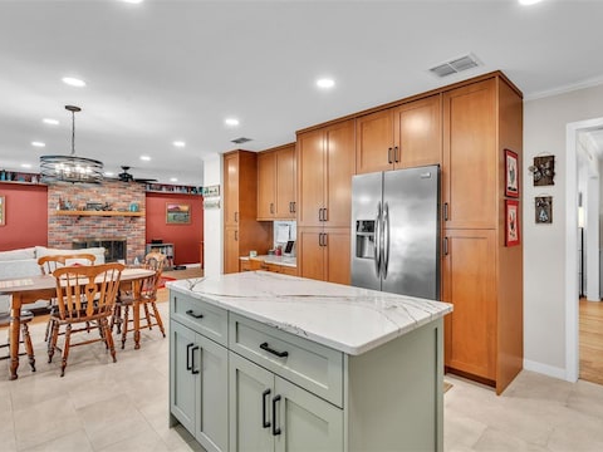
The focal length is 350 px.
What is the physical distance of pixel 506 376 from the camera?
8.76ft

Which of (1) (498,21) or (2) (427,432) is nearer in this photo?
(2) (427,432)

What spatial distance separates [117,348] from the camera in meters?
3.84

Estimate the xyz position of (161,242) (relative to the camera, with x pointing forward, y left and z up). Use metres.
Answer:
(10.15, 3.90, -0.48)

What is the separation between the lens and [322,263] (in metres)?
4.00

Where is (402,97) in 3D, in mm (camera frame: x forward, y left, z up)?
(3090, -917, 1160)

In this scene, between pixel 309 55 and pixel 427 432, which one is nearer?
pixel 427 432

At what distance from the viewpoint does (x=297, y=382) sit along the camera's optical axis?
133 centimetres

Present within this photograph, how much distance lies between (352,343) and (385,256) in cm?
210

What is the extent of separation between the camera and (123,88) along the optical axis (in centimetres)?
308

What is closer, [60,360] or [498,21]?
[498,21]

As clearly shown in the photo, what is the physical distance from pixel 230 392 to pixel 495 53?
2614 mm

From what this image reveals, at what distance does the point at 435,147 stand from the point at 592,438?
226 centimetres

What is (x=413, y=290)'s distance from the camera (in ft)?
9.64

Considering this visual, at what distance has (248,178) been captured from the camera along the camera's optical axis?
5.62 meters

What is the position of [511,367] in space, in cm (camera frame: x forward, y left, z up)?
(276, -173, -116)

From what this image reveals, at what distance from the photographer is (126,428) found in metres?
2.32

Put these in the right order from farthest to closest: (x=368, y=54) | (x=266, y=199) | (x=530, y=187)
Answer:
(x=266, y=199) > (x=530, y=187) > (x=368, y=54)

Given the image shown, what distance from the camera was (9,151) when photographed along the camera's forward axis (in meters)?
5.82

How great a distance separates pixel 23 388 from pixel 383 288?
305cm

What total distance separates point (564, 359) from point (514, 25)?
2585 mm

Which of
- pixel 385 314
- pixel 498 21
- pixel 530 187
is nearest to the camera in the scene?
pixel 385 314

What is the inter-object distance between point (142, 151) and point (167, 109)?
2418mm
